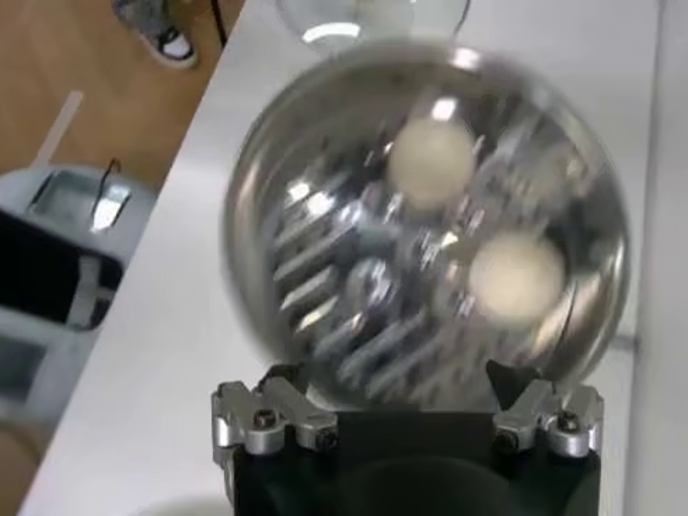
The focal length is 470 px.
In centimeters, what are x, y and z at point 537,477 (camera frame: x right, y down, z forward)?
(5.7, 6.4, 13.1)

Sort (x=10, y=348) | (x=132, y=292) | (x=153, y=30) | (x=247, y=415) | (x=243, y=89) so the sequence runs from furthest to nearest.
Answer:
1. (x=153, y=30)
2. (x=10, y=348)
3. (x=243, y=89)
4. (x=132, y=292)
5. (x=247, y=415)

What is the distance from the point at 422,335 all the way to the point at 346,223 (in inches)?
4.46

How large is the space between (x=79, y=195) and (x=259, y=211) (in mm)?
991

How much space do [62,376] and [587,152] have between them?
1.060 meters

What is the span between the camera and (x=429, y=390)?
361 mm

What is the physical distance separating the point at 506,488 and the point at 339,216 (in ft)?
0.972

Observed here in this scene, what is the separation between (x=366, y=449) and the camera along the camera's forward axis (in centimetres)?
14.4

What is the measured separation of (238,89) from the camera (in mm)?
617

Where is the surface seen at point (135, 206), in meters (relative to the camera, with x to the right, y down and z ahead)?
(-0.485, -0.119, 1.122)

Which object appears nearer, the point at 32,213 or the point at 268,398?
the point at 268,398

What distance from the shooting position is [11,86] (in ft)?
4.887

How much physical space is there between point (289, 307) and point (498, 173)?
0.219 meters

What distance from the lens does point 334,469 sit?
13.5 centimetres

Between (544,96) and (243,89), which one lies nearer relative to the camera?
(544,96)

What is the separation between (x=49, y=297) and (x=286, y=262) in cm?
80.0

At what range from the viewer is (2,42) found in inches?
60.29

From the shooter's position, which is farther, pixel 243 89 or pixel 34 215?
pixel 34 215

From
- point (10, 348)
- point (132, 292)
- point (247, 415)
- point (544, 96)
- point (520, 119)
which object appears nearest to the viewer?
point (247, 415)

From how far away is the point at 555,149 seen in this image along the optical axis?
1.177ft

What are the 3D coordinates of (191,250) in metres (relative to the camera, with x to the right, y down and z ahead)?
(-0.174, -0.009, 0.549)

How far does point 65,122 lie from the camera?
4.788 feet

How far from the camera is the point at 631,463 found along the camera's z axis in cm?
48.1
